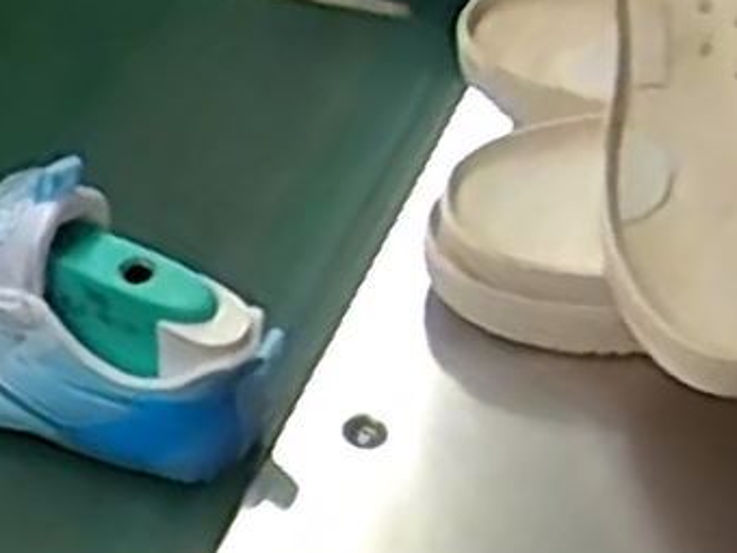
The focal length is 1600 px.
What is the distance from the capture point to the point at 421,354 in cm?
69.3

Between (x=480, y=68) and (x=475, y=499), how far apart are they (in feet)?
0.657

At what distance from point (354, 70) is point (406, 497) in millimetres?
313

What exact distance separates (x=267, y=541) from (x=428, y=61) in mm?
295

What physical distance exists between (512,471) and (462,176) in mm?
125

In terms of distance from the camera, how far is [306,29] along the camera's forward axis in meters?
0.894

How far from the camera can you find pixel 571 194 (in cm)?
65.7

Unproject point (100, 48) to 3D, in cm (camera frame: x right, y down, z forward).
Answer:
(-15.5, -13.1, 92.6)

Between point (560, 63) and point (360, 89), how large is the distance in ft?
0.578

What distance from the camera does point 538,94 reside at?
2.322ft

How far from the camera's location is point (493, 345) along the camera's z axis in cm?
67.7

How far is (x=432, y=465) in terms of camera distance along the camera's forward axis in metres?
0.648

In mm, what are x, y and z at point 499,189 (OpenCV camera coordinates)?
(53, -35, 662)

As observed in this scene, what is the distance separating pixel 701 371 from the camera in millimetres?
576

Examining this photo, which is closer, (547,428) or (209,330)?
(209,330)

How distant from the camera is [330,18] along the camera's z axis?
89.1 cm

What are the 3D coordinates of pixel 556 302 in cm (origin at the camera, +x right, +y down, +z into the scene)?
(7.6, 1.1, 65.9)

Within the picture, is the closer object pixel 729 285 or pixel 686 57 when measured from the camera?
pixel 729 285

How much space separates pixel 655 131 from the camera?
2.164ft

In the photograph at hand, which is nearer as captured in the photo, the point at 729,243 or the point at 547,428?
the point at 729,243
